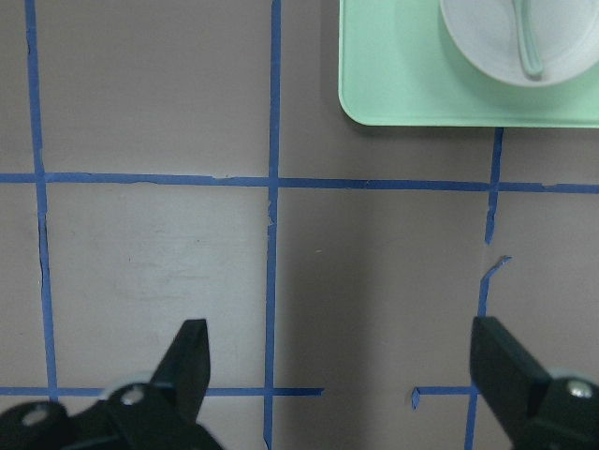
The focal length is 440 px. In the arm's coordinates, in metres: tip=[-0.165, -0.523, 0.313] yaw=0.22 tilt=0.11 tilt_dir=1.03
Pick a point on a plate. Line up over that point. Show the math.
Plate: at (481, 25)
Where the gripper would land: (303, 223)
Offset right in the picture ≈ 0.179 m
Offset up in the picture ≈ 0.196 m
Picture right, in the arm's axes = (cos(yaw), sin(yaw)) = (cos(0.22), sin(0.22)) = (0.976, 0.218)
Picture up, in the arm's axes = (-sin(yaw), cos(yaw)) = (-0.218, 0.976)
Move = offset right × picture right + offset up × picture up = 0.179 × (0.976, 0.218) + 0.196 × (-0.218, 0.976) = (0.132, 0.230) m
Goal = tip + move = (-0.165, -0.523) + (0.132, 0.230) = (-0.033, -0.293) m
Length of the move = √(0.132² + 0.230²) = 0.265 m
Lined up to begin with (within 0.02 m)? 0.265 ≥ 0.02, so no
